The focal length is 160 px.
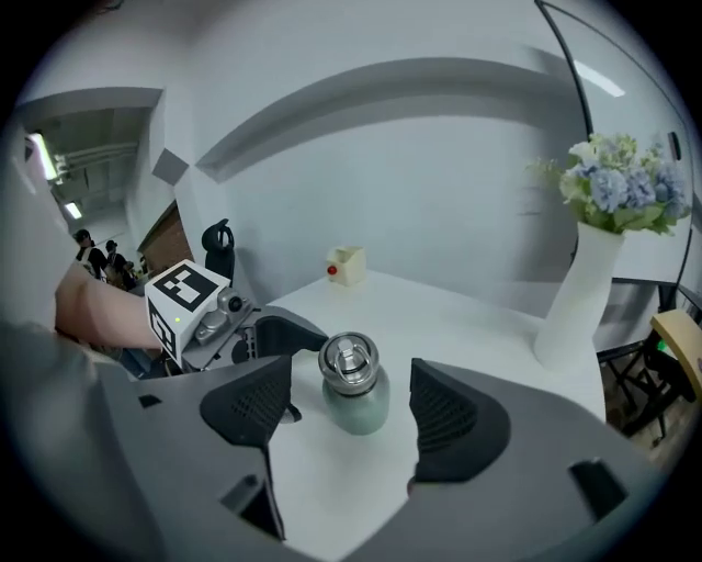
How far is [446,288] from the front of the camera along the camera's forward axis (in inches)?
28.77

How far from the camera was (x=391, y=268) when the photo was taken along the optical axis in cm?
77.8

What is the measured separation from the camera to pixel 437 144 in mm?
488

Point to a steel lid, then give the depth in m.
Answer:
[349, 363], 0.129 m

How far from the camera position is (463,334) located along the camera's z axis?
28.9cm

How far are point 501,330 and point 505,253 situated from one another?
522 mm

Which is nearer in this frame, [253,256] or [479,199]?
[479,199]

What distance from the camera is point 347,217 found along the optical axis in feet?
2.403

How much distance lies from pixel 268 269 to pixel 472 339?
1.124 metres

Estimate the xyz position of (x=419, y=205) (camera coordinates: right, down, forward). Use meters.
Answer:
(0.276, -0.295, 0.616)

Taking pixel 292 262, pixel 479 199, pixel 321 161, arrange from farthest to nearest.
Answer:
1. pixel 292 262
2. pixel 321 161
3. pixel 479 199

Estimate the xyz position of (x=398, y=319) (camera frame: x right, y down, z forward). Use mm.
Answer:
(109, 97, 369)

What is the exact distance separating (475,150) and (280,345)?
845mm

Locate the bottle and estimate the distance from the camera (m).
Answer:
[357,407], 0.139 m

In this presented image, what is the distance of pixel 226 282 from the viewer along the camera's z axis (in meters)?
0.170

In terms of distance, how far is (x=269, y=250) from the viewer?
3.183 ft

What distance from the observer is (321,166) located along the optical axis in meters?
0.654

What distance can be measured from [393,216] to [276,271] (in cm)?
78.4

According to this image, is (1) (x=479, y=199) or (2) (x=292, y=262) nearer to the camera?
(1) (x=479, y=199)
